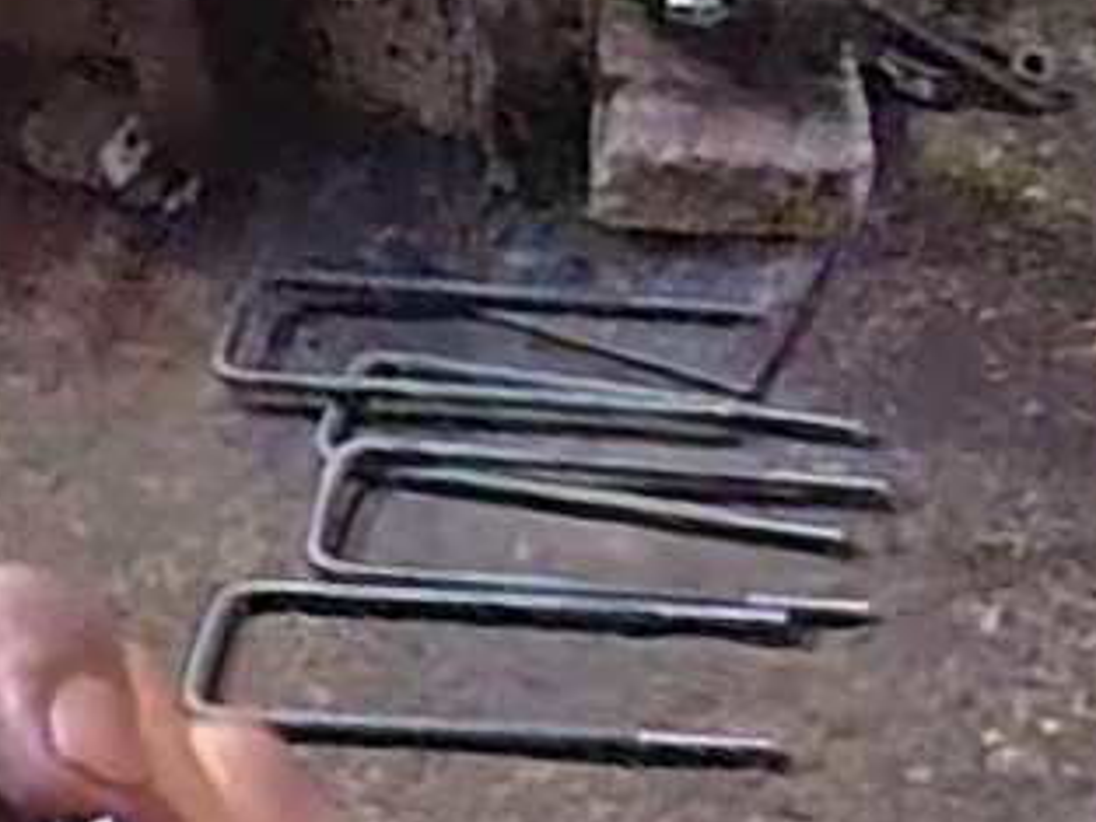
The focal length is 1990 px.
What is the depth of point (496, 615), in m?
1.196
